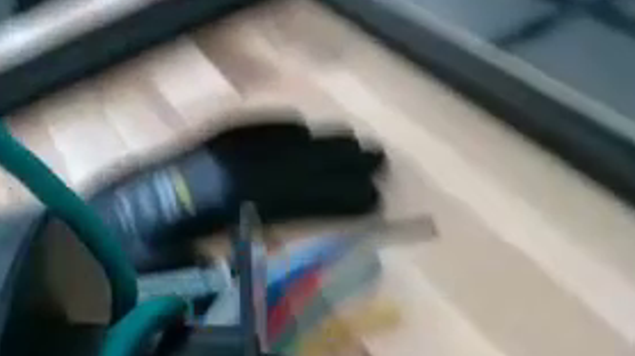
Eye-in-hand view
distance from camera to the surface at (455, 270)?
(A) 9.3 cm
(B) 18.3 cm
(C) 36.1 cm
C

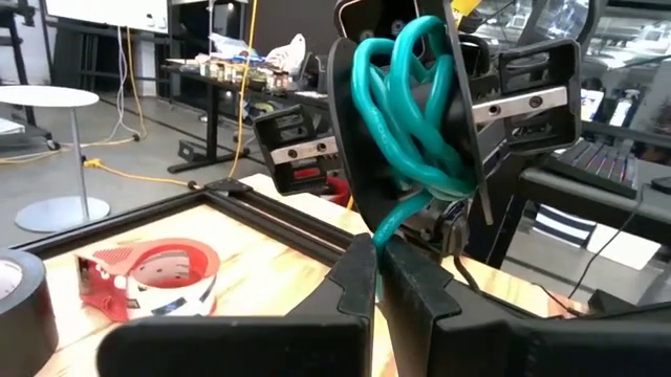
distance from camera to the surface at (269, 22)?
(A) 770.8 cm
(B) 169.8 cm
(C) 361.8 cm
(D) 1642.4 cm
C

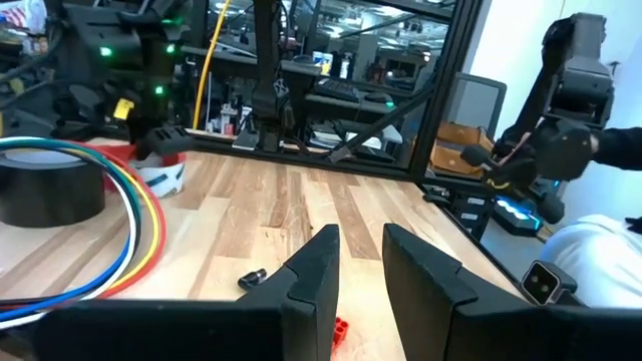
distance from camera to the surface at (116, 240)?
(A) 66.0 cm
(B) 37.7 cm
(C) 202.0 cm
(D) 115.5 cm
B

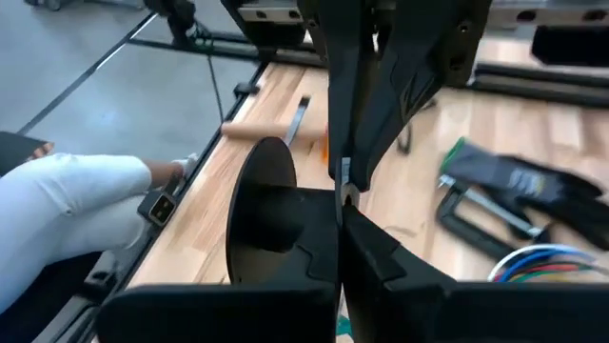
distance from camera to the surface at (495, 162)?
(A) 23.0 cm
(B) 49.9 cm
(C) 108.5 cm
B

